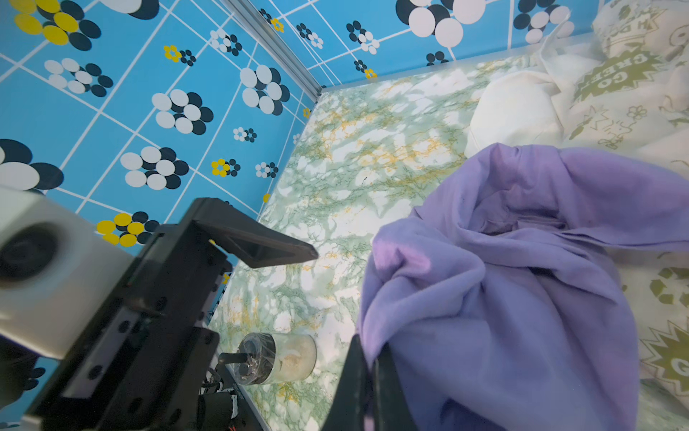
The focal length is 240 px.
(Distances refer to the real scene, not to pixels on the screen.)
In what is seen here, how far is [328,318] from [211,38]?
678mm

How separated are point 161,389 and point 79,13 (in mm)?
671

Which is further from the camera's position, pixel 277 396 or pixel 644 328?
pixel 277 396

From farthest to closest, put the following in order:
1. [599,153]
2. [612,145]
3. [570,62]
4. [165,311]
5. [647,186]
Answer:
[570,62]
[612,145]
[599,153]
[647,186]
[165,311]

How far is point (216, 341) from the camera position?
6.77 inches

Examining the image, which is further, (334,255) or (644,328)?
(334,255)

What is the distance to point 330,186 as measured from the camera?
0.560 meters

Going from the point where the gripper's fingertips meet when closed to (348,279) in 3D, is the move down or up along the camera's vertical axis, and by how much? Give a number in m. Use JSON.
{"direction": "down", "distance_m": 0.068}

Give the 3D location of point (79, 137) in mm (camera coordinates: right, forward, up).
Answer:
(-561, 474, 132)

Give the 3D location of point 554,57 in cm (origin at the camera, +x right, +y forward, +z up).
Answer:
(26.4, 33.5, 19.8)

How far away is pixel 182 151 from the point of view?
593mm

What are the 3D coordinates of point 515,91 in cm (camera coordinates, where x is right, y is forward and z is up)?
(20.8, 33.2, 15.2)

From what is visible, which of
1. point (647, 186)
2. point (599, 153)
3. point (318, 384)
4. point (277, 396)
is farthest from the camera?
point (277, 396)

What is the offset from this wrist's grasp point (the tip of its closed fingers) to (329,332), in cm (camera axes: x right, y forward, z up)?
(-5.7, 31.9, -14.9)

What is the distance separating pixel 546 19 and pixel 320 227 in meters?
0.526

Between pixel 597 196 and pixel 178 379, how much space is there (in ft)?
1.075

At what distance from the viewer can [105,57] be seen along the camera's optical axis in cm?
47.9

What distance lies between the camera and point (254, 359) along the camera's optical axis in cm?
33.3

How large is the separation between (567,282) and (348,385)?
6.35 inches

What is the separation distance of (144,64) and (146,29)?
0.215 ft

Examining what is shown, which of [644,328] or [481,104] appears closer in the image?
[644,328]

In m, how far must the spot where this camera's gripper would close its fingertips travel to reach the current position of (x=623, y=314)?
0.156

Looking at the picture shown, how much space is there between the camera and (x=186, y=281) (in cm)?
15.5

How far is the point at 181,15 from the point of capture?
54.4cm

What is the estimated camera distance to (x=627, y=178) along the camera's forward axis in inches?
7.22

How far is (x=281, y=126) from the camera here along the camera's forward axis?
0.769 metres

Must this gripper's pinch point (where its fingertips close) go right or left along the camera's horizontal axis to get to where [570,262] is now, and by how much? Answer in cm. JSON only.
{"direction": "right", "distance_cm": 13.7}
